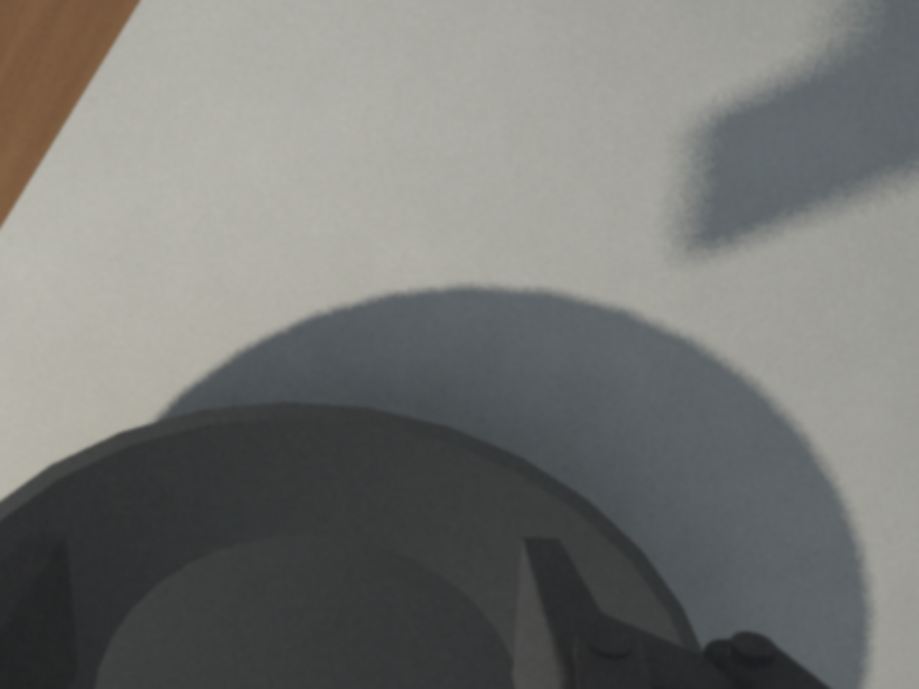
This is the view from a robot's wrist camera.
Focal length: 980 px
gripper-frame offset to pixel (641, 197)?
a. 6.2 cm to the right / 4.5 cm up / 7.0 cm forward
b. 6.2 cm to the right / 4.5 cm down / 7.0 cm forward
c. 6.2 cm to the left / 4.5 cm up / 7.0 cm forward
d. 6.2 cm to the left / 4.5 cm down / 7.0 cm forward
a

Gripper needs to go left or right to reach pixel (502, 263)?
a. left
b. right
b

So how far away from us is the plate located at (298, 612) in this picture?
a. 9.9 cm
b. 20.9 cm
b

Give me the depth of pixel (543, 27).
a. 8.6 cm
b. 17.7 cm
b

